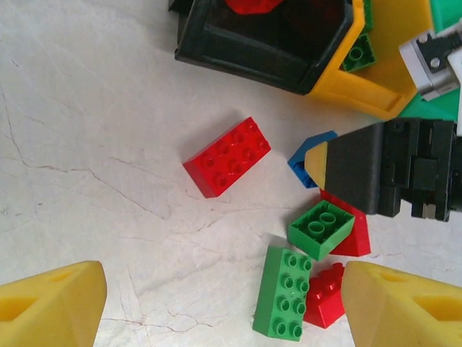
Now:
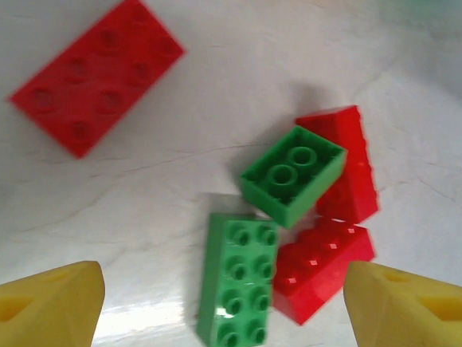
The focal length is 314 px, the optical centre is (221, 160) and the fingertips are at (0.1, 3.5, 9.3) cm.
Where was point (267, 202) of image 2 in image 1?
[307, 241]
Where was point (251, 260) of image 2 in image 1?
[295, 278]
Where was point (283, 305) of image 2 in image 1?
[312, 314]
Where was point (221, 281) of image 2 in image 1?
[277, 287]
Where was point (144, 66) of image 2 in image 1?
[253, 153]
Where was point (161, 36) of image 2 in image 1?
[261, 139]
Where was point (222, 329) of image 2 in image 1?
[276, 320]
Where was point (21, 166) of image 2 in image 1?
[180, 197]
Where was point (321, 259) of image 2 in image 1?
[336, 286]
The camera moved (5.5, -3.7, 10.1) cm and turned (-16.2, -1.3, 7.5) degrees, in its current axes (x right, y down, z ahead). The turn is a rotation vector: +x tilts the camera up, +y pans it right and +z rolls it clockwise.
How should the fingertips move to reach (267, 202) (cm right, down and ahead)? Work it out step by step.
Same point in image 1: (307, 241)
Lens distortion: small
With the camera's turn undone = (307, 241) rotated by (16.2, 1.3, -7.5) degrees = (316, 139)
Disparity in y = 139 - 202 = -63 px
Pixels from centre = 139 - 160 = -21 px
Depth = (focal length × move down - pixels from centre × move ahead) / disparity = (314 × (-3.7) - (-21) × 10.1) / (-63) = (-1161.8 - (-212.1)) / (-63) = -949.7 / (-63) = 15.1 cm
Right of the camera = (x - centre x) × depth / focal length = (267 - 221) × 15.1 / 314 = 2.2 cm
Down from the camera = (y - centre y) × depth / focal length = (202 - 160) × 15.1 / 314 = 2.0 cm
Offset = (right, down, depth) - fingertips = (2.2, 2.0, 15.1) - (0.1, 3.5, 9.3) = (2.1, -1.5, 5.8) cm
Is that point where the fingertips would close? no
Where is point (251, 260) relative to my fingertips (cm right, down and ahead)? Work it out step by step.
Same point in image 1: (295, 278)
Lens distortion: small
With the camera's turn undone = (295, 278) rotated by (16.2, 1.3, -7.5) degrees = (307, 174)
Disparity in y = 174 - 260 = -86 px
Pixels from centre = 174 - 160 = 14 px
Depth = (focal length × move down - pixels from centre × move ahead) / disparity = (314 × (-3.7) - 14 × 10.1) / (-86) = (-1161.8 - 141.4) / (-86) = -1303.2 / (-86) = 15.2 cm
Right of the camera = (x - centre x) × depth / focal length = (251 - 221) × 15.2 / 314 = 1.5 cm
Down from the camera = (y - centre y) × depth / focal length = (260 - 160) × 15.2 / 314 = 4.8 cm
Offset = (right, down, depth) - fingertips = (1.5, 4.8, 15.2) - (0.1, 3.5, 9.3) = (1.4, 1.3, 5.9) cm
Is that point where the fingertips would close? no
